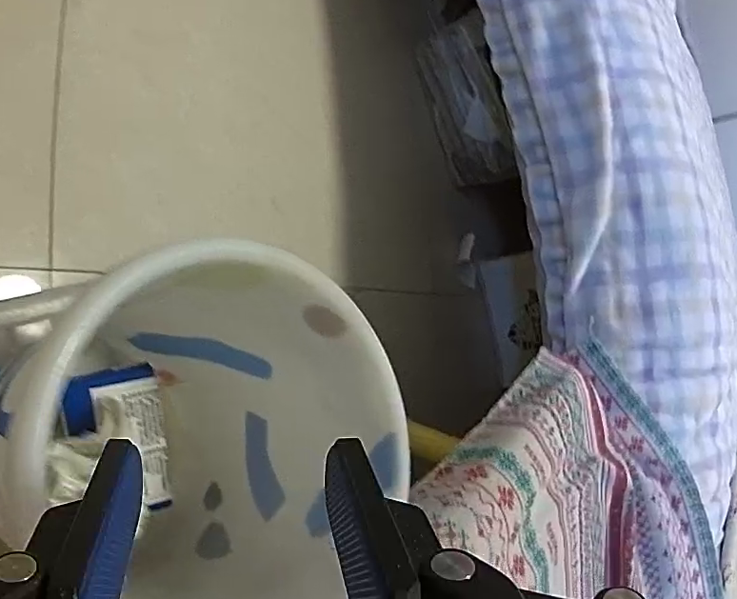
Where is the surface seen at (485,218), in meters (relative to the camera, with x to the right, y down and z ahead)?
(0.204, -0.137, 0.990)

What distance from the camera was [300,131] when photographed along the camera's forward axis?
2.236 ft

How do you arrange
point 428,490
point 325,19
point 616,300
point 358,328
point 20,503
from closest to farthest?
point 20,503, point 358,328, point 428,490, point 616,300, point 325,19

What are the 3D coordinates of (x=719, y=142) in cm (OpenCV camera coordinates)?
(148.1, -62.4, 203.4)

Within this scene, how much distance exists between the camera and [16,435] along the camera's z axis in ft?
0.475

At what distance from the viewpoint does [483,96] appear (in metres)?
0.870

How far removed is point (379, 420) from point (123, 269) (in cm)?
14.0

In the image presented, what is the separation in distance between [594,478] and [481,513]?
0.181 m

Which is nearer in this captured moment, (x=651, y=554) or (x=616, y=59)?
(x=651, y=554)

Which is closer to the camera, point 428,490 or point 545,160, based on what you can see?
point 428,490

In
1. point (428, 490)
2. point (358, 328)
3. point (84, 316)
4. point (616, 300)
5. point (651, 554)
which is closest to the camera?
point (84, 316)

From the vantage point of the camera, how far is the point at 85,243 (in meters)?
0.452

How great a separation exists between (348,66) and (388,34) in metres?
0.156

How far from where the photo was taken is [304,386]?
285 mm

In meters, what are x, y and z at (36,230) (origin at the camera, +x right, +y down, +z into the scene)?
(-0.268, -0.058, 0.419)

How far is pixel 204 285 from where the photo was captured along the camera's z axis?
0.240 m

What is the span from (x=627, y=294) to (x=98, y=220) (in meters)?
0.510

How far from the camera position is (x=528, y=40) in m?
0.614

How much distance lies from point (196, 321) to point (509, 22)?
1.828 feet

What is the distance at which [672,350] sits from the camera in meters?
0.540

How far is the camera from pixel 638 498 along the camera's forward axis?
480 mm

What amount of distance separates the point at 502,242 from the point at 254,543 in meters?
0.791

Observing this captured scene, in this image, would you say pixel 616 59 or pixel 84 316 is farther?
pixel 616 59
